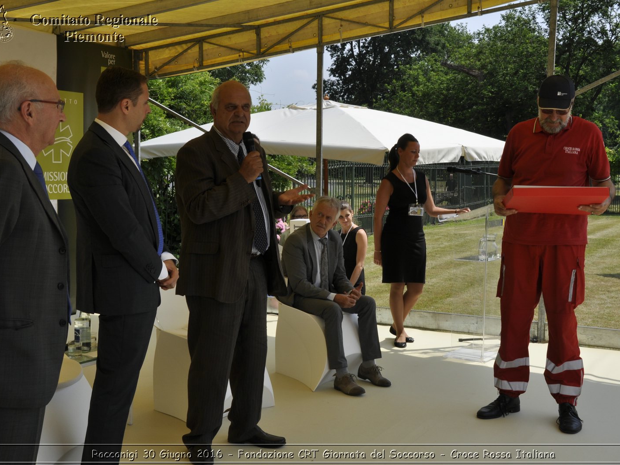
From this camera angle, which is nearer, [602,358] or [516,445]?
[516,445]

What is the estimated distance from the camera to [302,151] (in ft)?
21.5

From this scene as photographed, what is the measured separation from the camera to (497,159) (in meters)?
6.76

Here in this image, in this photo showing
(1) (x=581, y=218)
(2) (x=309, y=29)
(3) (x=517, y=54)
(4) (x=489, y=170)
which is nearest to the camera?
(1) (x=581, y=218)

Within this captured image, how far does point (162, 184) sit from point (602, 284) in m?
10.2

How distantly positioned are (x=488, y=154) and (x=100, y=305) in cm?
530

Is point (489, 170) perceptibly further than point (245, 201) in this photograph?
Yes

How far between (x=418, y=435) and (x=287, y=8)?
377 cm

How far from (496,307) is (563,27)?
72.1 ft

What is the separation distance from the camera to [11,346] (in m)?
1.79

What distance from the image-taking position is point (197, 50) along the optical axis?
673 cm

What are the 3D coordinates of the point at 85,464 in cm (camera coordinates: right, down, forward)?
(-90, 94, 252)

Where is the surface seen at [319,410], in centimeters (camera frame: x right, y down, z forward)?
(6, 111, 385)

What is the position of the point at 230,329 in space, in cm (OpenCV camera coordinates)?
(-38, 47, 300)

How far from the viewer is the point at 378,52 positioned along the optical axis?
30.9m

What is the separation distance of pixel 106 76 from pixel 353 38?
3.48 m

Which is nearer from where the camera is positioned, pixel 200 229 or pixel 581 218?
pixel 200 229

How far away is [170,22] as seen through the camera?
6158 mm

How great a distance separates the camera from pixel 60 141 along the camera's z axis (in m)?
6.12

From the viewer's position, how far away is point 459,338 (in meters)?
5.68

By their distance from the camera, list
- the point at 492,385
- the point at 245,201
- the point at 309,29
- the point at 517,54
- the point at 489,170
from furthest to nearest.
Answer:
the point at 517,54, the point at 489,170, the point at 309,29, the point at 492,385, the point at 245,201

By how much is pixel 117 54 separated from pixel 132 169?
4678 millimetres

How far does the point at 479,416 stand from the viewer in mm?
3663
